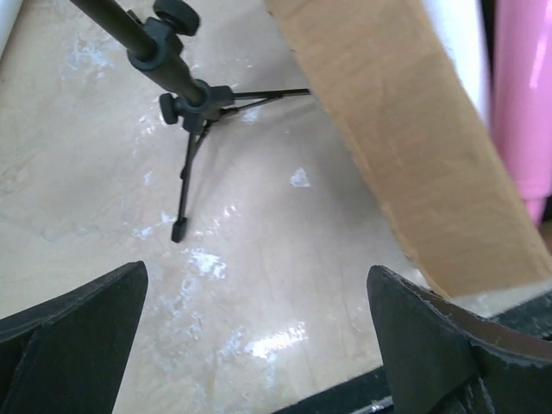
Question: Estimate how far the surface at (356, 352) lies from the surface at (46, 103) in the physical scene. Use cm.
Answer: About 35.3 cm.

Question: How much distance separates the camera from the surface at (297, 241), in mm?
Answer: About 325 mm.

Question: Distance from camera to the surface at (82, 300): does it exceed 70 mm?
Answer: Yes.

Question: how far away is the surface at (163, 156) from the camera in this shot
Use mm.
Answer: About 325 mm.

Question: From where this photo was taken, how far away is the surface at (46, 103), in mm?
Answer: About 326 mm.

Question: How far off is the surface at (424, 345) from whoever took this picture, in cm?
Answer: About 9.2 cm.

